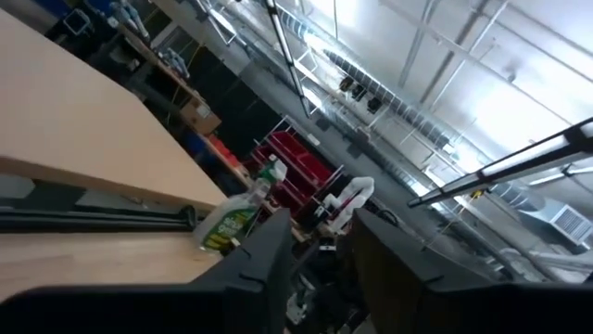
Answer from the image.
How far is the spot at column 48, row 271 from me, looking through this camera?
It's about 13.2 in away.
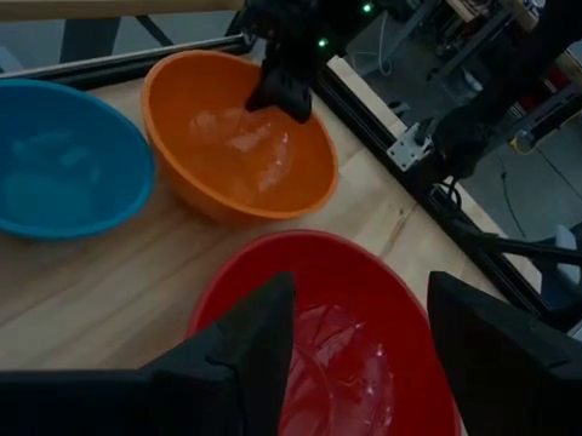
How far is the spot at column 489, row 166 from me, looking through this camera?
It's about 116.4 in away.
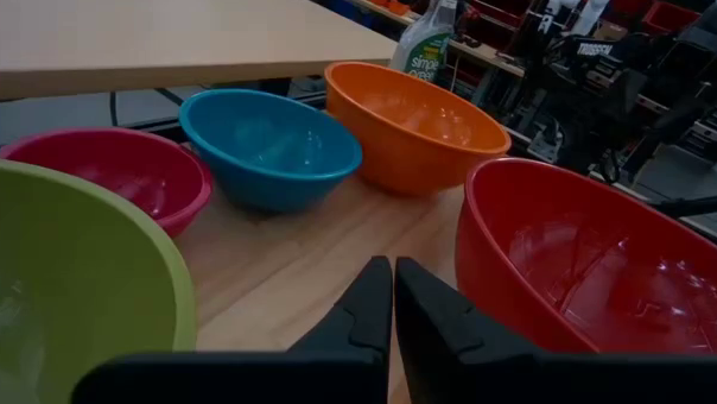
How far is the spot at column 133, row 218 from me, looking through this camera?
It's about 6.5 in away.
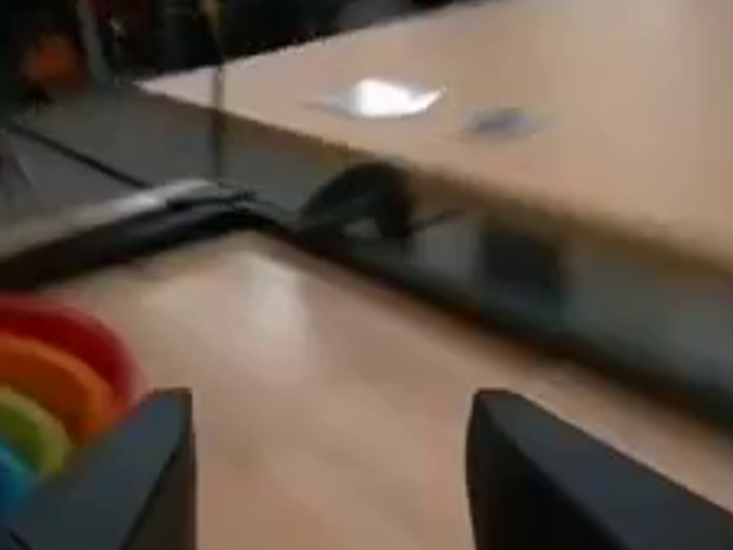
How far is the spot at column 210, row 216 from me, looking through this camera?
It's about 32.4 in away.
